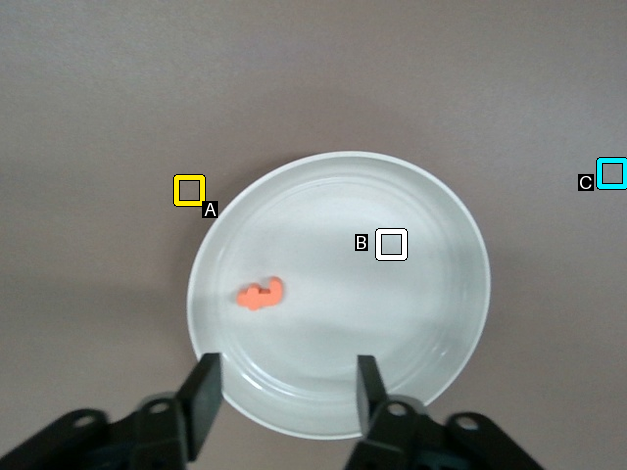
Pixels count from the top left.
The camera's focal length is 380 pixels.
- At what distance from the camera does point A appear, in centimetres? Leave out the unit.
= 23.9
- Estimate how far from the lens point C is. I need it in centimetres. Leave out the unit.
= 27.6
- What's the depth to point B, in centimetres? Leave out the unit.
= 25.9
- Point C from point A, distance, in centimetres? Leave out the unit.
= 30.0
